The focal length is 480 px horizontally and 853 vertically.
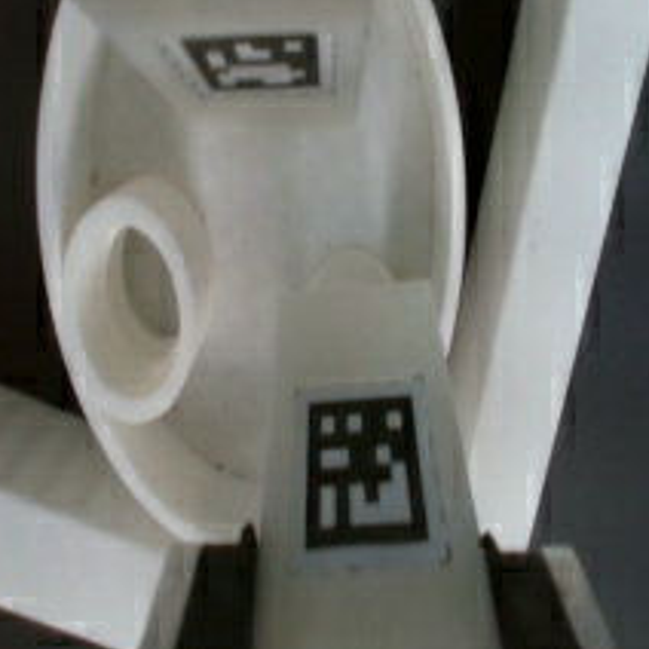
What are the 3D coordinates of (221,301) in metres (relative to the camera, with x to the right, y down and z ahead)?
(-0.029, -0.004, 0.140)

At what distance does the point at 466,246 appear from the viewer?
14.3cm

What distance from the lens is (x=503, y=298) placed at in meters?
0.117

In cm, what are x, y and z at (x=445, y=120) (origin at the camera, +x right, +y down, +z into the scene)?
(3.0, -2.9, 12.0)

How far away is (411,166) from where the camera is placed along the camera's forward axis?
0.435 feet

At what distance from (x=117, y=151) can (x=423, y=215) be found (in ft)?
0.274

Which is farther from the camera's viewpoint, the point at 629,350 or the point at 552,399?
the point at 629,350

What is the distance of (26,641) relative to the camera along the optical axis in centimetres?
16.9

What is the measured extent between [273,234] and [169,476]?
0.048m

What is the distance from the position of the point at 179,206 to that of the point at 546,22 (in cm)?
9.5

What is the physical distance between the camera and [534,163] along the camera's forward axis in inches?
4.39

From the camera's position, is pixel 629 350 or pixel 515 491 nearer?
pixel 515 491

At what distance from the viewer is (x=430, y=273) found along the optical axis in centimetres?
13.6

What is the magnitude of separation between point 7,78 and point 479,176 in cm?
13.5

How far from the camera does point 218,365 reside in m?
0.142

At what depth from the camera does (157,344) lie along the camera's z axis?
0.139m

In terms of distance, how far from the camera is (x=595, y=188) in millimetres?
113

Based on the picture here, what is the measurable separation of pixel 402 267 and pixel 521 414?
1.52 inches

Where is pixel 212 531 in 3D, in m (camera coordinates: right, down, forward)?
(-0.031, 0.032, 0.135)

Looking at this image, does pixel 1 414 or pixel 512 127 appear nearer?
pixel 512 127

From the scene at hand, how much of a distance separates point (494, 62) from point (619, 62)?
34 mm
